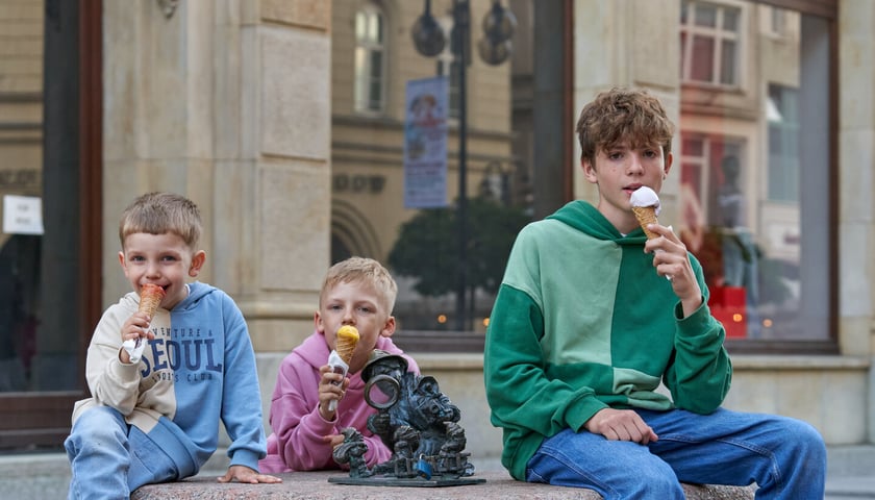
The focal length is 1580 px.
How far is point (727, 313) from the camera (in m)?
11.945
